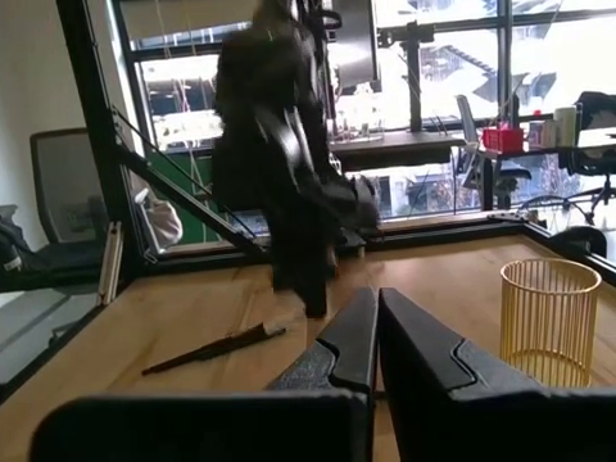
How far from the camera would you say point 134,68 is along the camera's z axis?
3005 millimetres

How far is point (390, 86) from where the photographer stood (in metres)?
2.634

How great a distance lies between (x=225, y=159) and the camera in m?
0.292

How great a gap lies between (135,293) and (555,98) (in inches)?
140.31

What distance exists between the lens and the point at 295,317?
0.551 metres

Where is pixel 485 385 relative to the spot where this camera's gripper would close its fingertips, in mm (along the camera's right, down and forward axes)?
(6, 3, -50)

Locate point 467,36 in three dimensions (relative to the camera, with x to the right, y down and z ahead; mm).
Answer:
(1244, -1512, 3136)

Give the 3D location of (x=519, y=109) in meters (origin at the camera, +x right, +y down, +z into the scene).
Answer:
(1.658, -0.953, 3.134)

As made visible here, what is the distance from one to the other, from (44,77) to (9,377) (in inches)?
114.34

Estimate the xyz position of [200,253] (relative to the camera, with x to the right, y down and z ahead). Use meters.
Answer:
(-0.201, 0.043, 0.812)

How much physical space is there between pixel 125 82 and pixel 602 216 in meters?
3.786

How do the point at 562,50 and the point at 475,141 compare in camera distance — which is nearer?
the point at 475,141

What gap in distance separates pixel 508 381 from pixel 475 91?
360.3 cm

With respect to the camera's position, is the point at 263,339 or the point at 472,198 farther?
the point at 472,198

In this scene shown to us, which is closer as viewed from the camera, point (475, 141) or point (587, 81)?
point (475, 141)

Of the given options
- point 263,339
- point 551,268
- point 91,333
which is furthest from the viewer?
point 91,333

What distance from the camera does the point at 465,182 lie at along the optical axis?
3042 millimetres

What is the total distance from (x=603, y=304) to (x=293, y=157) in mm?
431

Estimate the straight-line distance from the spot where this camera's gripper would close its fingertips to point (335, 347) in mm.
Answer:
39

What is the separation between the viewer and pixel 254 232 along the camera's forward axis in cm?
80.2

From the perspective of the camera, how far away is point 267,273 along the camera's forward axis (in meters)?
0.717

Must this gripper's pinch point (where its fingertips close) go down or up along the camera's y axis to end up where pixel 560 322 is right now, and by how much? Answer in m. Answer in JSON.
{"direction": "down", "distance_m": 0.057}

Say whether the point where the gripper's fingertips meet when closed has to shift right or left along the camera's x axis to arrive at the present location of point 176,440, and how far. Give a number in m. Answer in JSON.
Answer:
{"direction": "left", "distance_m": 0.031}

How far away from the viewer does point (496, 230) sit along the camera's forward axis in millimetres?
758

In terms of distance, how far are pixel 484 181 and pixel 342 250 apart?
2169 millimetres

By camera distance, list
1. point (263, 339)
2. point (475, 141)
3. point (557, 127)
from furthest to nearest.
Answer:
point (475, 141) > point (557, 127) > point (263, 339)

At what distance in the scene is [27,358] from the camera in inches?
20.84
